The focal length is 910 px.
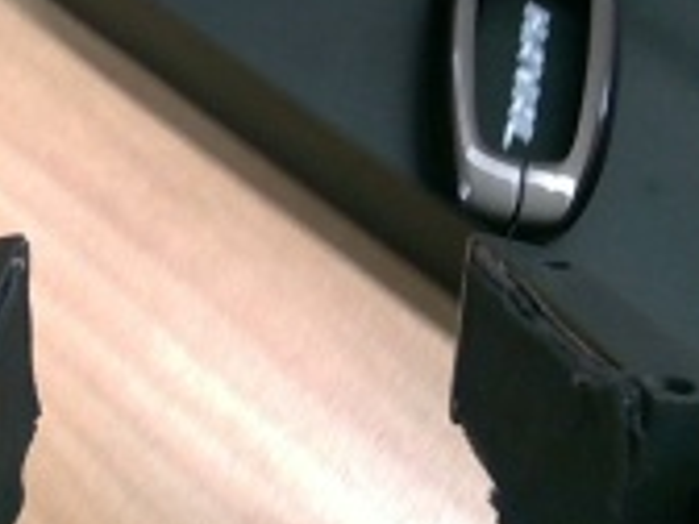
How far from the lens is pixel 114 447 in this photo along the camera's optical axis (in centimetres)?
17.5

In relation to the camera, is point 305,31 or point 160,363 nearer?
point 160,363

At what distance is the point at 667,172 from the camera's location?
22.0 centimetres

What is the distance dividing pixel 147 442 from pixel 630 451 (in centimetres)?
12.0

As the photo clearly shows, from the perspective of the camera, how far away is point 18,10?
21.4 centimetres

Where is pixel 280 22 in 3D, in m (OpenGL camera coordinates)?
(-0.017, 0.059, -0.223)

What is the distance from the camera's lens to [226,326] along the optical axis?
189 millimetres

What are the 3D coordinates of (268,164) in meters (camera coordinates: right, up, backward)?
(-0.019, 0.022, -0.206)

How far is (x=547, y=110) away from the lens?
20.9 cm

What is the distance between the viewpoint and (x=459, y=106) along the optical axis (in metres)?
0.204

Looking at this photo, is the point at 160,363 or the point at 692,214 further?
the point at 692,214

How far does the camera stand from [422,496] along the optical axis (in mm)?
182

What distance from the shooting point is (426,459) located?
185 mm

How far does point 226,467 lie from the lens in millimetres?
177

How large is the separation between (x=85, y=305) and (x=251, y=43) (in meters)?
0.077

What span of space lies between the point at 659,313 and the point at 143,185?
113 millimetres

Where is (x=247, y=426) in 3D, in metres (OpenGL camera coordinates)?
(-0.021, -0.033, -0.182)

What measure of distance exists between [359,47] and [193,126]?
0.046 m

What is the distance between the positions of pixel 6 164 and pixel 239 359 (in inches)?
2.76
